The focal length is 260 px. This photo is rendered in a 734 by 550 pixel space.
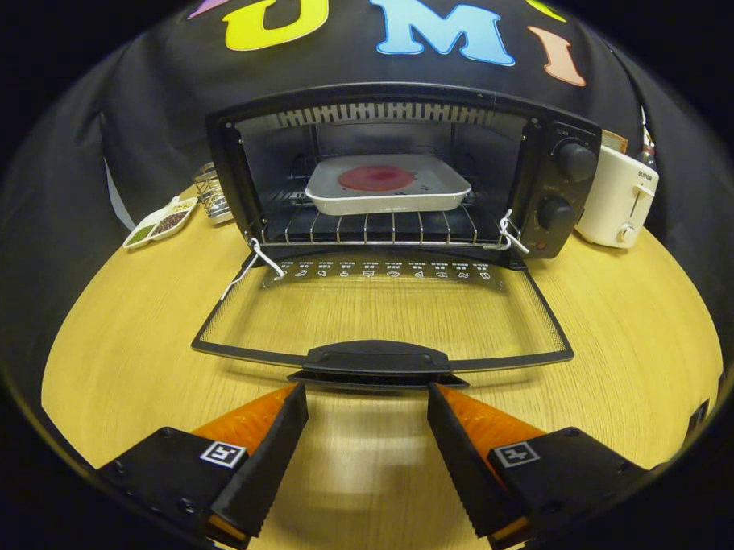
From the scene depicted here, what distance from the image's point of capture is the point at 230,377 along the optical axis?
17.3cm

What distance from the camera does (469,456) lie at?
0.224 ft

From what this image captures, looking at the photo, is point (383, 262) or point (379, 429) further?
point (383, 262)

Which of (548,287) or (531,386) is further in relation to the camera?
(548,287)

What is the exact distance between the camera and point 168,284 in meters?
0.262

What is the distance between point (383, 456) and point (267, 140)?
1.057 ft

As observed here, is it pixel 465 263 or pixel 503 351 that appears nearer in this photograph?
pixel 503 351

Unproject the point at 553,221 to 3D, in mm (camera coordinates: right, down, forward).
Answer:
(163, -57, 187)

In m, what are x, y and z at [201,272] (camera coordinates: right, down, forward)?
(-0.198, -0.006, 0.273)

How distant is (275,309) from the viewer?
0.222 m

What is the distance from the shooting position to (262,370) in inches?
6.98

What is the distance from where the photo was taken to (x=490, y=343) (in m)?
0.183

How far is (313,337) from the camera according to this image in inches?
7.87

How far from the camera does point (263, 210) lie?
0.773 feet

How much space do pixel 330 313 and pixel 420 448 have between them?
138 mm

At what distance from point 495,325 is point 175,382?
0.281 m

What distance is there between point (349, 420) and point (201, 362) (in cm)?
13.7
